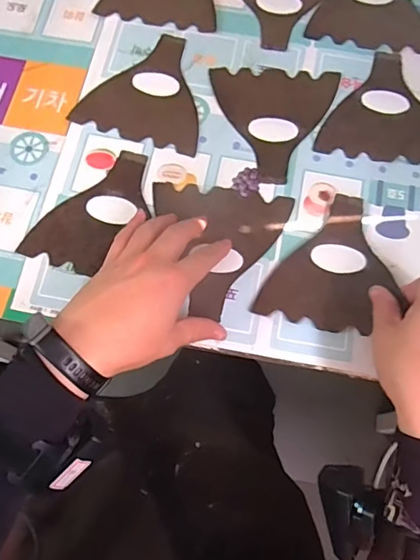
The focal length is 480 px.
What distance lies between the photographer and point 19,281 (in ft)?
1.470

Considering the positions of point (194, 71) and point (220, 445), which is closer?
point (194, 71)

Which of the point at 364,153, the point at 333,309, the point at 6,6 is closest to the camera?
the point at 333,309

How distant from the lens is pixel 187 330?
0.390 m

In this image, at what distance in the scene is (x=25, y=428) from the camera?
12.48 inches

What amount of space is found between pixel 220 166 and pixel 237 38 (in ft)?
0.516

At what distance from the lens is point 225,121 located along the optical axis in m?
0.498

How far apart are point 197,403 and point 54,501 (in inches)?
8.58

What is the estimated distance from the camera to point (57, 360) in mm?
313

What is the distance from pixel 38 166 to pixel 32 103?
0.077 metres

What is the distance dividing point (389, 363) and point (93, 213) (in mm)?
302

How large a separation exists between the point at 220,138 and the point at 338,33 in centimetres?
18.3

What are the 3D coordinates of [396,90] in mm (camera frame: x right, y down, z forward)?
(196, -200, 502)

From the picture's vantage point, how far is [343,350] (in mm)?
419

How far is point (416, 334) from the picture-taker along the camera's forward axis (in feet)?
1.081

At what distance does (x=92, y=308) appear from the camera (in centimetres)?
33.8

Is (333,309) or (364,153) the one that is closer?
(333,309)

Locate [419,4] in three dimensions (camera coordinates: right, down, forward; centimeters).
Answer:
(23.4, -30.7, 53.3)

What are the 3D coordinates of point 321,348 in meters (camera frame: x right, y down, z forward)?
(0.099, 0.061, 0.420)

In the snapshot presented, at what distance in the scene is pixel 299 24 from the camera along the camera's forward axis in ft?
1.734

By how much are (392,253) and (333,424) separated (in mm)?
726

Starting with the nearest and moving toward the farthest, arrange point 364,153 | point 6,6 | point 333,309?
point 333,309 < point 364,153 < point 6,6

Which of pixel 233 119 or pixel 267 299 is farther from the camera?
pixel 233 119
